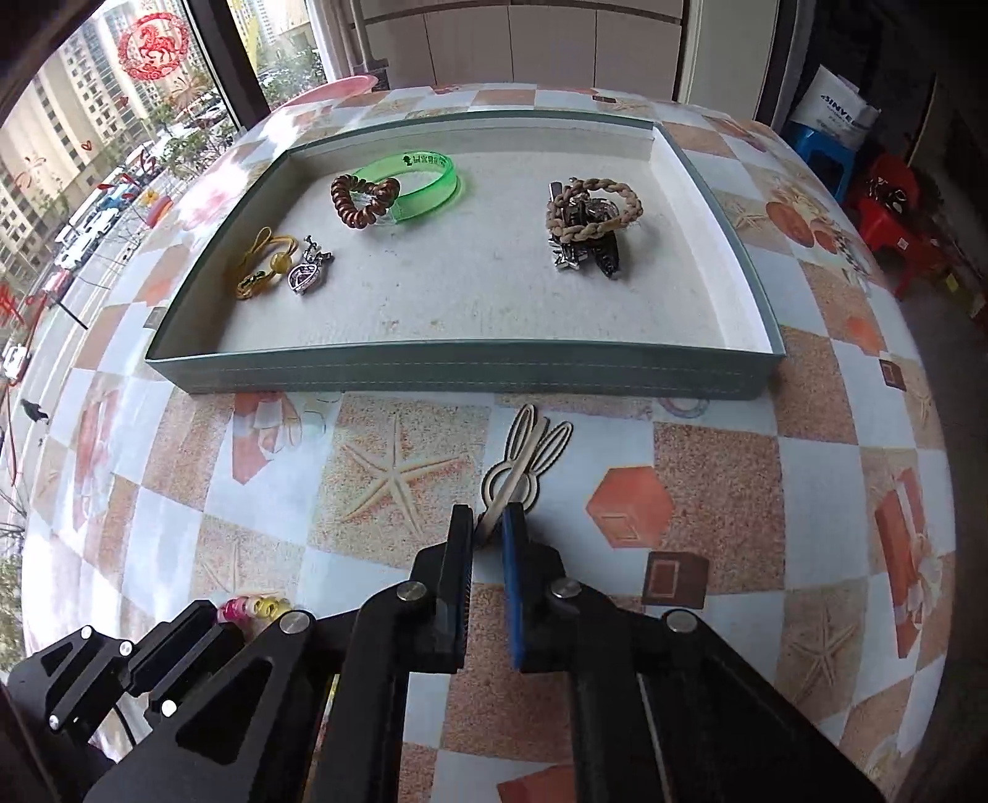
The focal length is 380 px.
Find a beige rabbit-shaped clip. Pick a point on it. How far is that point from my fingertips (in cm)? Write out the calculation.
Where the fingertips would meet: pixel (487, 526), depth ≈ 12.9 cm
Beige rabbit-shaped clip: pixel (530, 449), depth ≈ 14.0 cm
Ahead = object depth - fingertip depth = 14.0 - 12.9 = 1.1 cm
Right of the fingertips ≈ 1.6 cm
Down from the fingertips ≈ -2.6 cm
Total distance = √(ahead² + right² + down²) = √(1.1² + 1.6² + (-2.6)²) = 3.2 cm
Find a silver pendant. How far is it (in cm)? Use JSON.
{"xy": [313, 263], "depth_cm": 18.3}
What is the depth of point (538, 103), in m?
0.279
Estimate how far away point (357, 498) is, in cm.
13.8
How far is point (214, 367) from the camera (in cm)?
13.8
